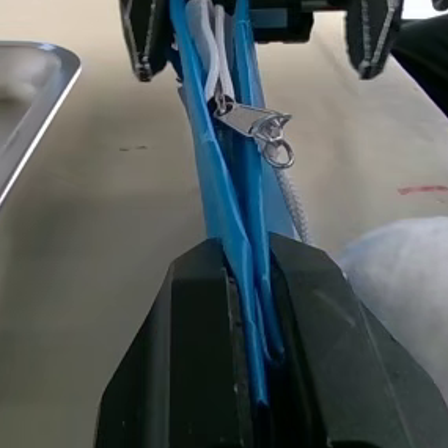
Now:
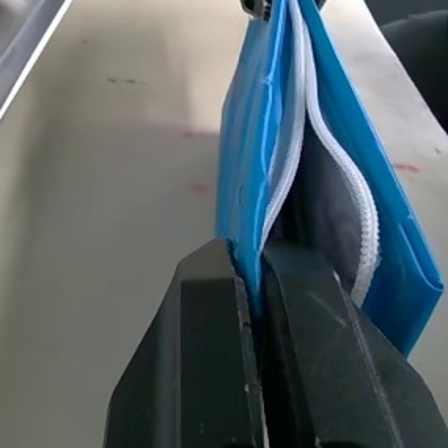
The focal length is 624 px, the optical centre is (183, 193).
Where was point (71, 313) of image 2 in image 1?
[83, 383]
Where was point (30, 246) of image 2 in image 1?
[41, 319]
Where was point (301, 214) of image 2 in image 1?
moved
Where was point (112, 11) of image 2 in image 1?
[121, 86]
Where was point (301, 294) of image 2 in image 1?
on the gripper
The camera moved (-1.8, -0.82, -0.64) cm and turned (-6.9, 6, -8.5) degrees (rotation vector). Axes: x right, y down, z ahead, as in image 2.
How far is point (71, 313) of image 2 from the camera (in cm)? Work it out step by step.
In image 1: (83, 383)
Lens distortion: small
Corrected for the turn = (83, 383) rotated by (6.9, -6, 8.5) degrees = (-3, 286)
Parallax in x = -3 - 71 = -74 px
Pixels from centre = -3 - 183 = -186 px
Depth = (focal length · move right - pixels from centre · move ahead) / parallax = (624 · (-1.8) - (-186) · (-0.64)) / (-74) = (-1123.2 - 119.04) / (-74) = -1242.24 / (-74) = 16.8 cm
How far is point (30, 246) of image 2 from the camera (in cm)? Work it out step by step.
In image 1: (41, 319)
Lens distortion: small
Corrected for the turn = (41, 319) rotated by (6.9, -6, 8.5) degrees = (-39, 218)
Parallax in x = -39 - 30 = -69 px
Pixels from centre = -39 - 183 = -222 px
Depth = (focal length · move right - pixels from centre · move ahead) / parallax = (624 · (-1.8) - (-222) · (-0.64)) / (-69) = (-1123.2 - 142.08) / (-69) = -1265.28 / (-69) = 18.3 cm
